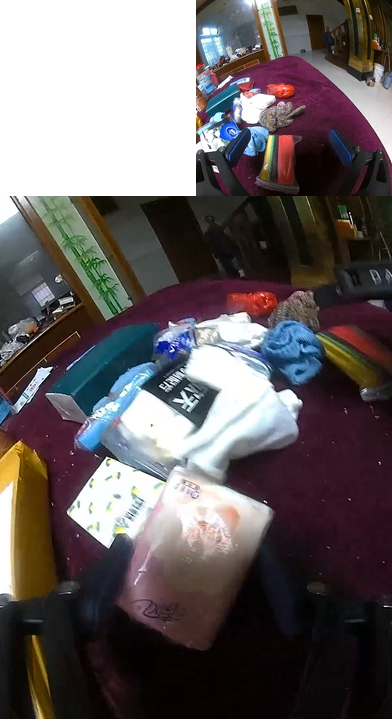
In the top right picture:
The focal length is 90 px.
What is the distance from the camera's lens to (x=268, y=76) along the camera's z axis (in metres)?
0.41

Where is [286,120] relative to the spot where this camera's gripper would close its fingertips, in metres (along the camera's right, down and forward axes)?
(-0.010, 0.000, 0.038)

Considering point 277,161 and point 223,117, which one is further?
point 223,117

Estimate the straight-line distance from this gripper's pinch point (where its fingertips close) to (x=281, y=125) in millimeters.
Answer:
47

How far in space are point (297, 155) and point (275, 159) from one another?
0.119 ft

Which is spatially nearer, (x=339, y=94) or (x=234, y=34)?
(x=339, y=94)

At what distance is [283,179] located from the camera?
8.8cm

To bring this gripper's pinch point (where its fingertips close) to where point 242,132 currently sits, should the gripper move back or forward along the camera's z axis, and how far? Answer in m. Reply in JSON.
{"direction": "back", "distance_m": 0.041}

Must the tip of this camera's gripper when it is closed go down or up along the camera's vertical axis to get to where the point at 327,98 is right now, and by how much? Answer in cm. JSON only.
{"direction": "up", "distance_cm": 4.0}

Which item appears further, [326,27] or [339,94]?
[326,27]

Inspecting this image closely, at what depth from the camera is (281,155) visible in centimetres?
11.7

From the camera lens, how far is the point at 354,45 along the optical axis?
4.503ft

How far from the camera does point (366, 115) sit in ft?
3.12

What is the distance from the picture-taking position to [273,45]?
114.8cm

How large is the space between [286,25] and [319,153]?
454.0 centimetres

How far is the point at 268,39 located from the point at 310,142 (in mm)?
1341

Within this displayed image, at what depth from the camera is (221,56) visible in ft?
3.10

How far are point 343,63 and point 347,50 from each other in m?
0.65

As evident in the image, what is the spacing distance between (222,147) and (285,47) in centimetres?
127.3

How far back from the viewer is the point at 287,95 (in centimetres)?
24.1

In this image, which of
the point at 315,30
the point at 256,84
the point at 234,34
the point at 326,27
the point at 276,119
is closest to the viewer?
the point at 276,119

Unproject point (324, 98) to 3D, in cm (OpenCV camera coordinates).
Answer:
(7.6, 0.2, 22.6)

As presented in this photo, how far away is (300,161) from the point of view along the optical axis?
0.397 ft

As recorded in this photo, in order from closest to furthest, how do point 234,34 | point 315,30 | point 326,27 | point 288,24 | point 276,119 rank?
point 276,119 → point 234,34 → point 326,27 → point 288,24 → point 315,30

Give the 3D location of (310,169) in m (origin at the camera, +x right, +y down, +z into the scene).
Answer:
(0.026, 0.106, 0.107)

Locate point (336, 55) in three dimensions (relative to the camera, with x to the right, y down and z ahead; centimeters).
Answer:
(135.1, -134.8, 250.0)

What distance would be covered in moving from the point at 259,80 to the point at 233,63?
0.93 meters
